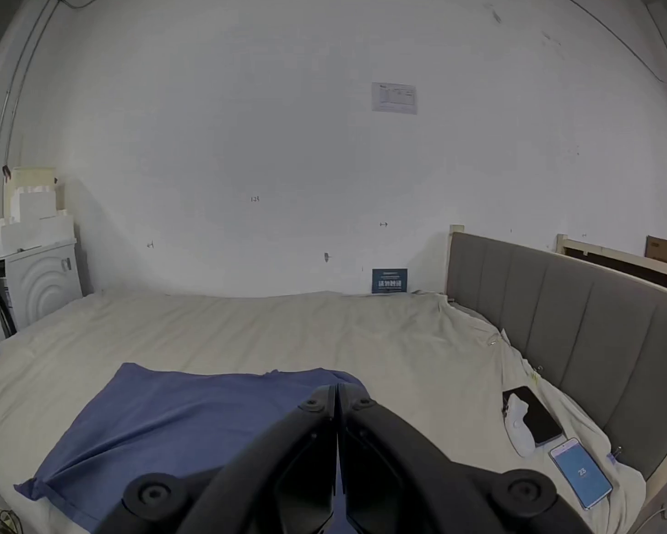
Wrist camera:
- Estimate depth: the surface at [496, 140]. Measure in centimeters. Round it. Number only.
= 110
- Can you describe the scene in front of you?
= I'm looking across a bed with a pale sheet, with a piece of dark blue fabric spread out near my black gripper. On the right, by a padded headboard, there are a phone with its screen lit, a dark flat object and a white item lying on the sheet. Behind the bed is a plain white wall with a few small marks, and some white items are stacked on the left.
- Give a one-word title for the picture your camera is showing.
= Bedroom
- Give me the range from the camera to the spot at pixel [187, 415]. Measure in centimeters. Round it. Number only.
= 42
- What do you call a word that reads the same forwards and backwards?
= A palindrome
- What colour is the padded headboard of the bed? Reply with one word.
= Grey
